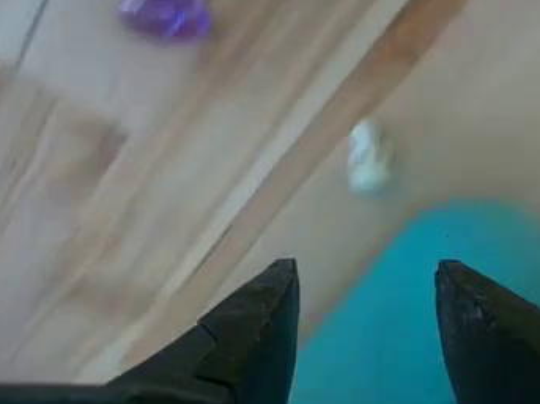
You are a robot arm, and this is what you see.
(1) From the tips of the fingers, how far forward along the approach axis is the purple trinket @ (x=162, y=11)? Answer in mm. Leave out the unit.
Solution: 53
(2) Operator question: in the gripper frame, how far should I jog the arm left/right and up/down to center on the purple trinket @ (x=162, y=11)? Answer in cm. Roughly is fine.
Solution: 6 to the left and 6 up
